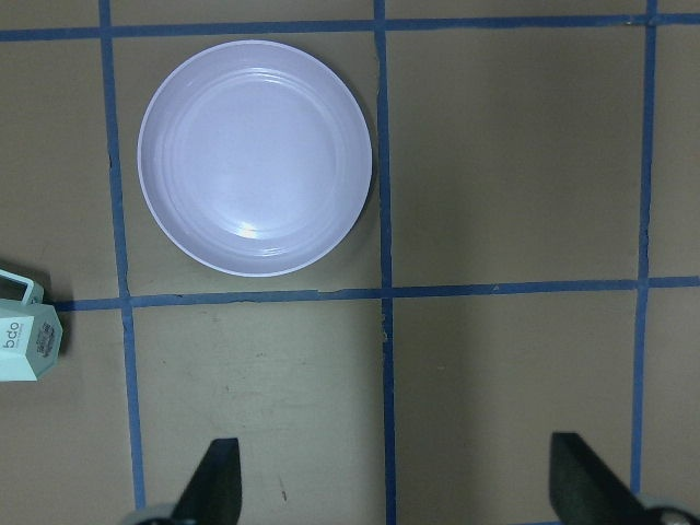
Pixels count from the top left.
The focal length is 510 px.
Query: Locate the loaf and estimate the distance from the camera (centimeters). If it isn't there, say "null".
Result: null
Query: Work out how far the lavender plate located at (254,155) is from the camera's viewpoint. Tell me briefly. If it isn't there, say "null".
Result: 45.3 cm from the camera.
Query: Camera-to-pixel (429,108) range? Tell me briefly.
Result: It's about 45.7 cm away.
